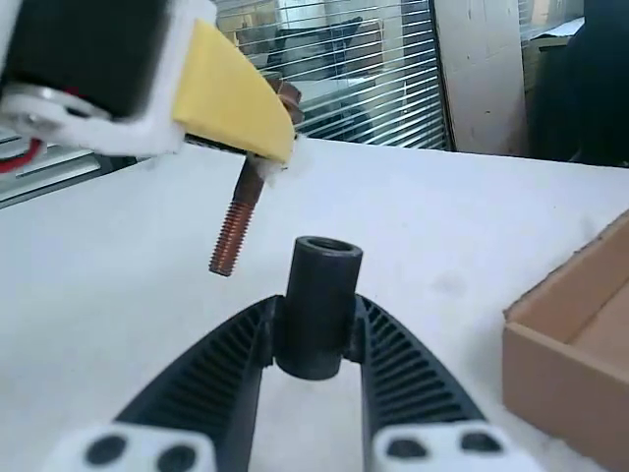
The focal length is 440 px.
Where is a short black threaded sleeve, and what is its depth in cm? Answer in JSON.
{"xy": [320, 296], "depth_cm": 11.7}
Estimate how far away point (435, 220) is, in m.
0.330
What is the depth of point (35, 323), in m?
0.286
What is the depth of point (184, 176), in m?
0.534
